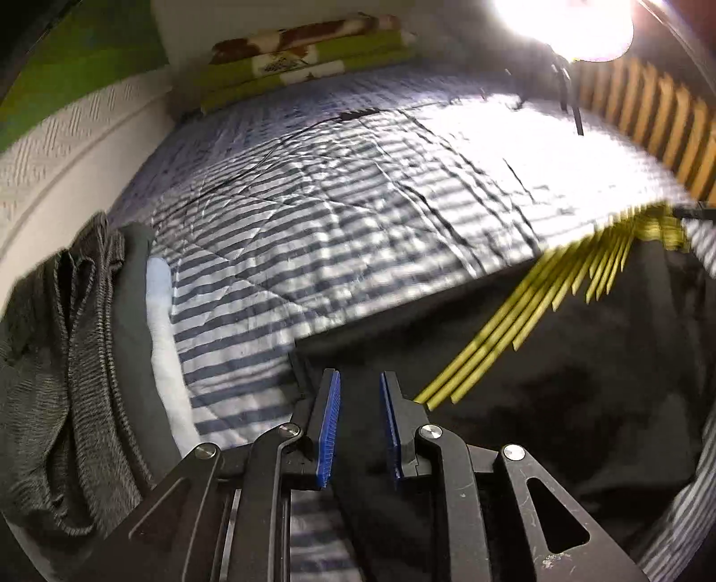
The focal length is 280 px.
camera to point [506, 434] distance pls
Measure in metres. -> Approximately 0.126 metres
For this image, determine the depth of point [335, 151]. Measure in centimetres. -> Approximately 32.9 centimetres
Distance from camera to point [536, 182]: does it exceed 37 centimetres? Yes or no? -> No
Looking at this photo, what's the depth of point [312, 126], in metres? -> Approximately 0.409 metres
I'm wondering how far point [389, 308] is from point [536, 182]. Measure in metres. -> Approximately 0.239 metres
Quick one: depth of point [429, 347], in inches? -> Approximately 6.3 inches
